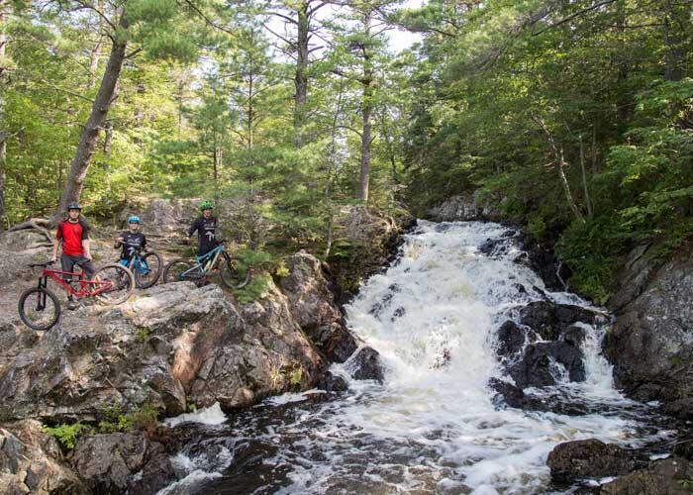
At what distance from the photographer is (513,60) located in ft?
43.1

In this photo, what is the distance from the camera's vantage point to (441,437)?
8.41 metres

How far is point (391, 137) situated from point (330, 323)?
54.1 feet

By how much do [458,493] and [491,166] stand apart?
64.6ft

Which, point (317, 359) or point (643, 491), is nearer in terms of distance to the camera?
point (643, 491)

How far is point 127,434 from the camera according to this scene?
746 centimetres

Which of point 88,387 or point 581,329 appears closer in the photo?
point 88,387

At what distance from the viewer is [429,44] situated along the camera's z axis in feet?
82.8

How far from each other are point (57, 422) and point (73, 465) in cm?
92

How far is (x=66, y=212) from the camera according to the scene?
1146 centimetres

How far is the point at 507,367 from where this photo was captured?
37.1 feet

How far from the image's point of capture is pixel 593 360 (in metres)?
11.0

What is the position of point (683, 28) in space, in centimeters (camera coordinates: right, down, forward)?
(808, -526, 1041)

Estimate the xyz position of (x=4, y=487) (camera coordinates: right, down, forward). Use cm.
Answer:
(-461, 324, 585)

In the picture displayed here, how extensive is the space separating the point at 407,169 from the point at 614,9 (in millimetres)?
16513

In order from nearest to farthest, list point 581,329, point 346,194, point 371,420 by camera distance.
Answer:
point 371,420 → point 581,329 → point 346,194

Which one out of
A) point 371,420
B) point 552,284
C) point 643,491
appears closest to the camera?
point 643,491

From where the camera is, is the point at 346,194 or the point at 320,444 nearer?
the point at 320,444

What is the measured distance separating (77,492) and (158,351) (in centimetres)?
284

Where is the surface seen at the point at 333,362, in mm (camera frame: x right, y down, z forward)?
(-374, 3229, 12148)

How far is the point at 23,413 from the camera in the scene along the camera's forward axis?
280 inches

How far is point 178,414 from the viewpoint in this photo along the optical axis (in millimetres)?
8703

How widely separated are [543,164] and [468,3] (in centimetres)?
1323
